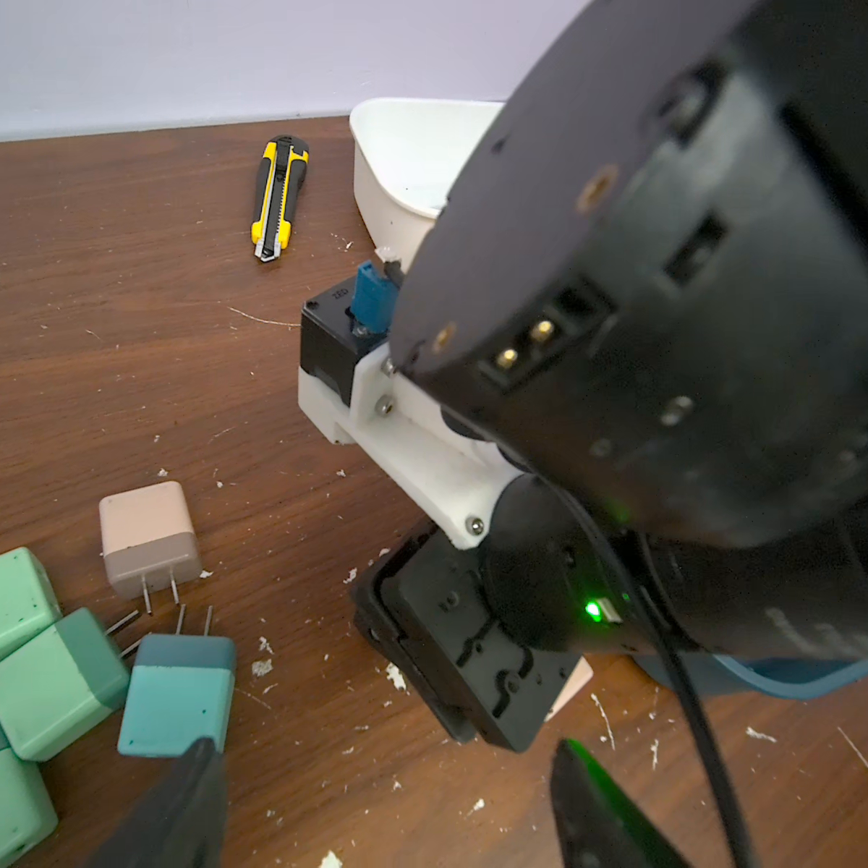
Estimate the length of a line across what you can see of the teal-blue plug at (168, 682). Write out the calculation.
Physical span ≈ 4.2 cm
Opposite edges: (131, 676), (232, 692)
Span in the image = √((232 − 131)² + (692 − 676)²) = 102 px
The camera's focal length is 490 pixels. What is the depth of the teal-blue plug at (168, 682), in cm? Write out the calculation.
Distance = focal length × physical span ÷ span in the image = 490 × 4.2 ÷ 102 = 20.2 cm
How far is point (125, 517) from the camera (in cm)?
24.1
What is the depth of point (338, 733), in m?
0.235
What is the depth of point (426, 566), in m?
0.152
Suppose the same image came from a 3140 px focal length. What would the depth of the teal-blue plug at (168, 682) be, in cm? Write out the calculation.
Distance = focal length × physical span ÷ span in the image = 3140 × 4.2 ÷ 102 = 129.3 cm
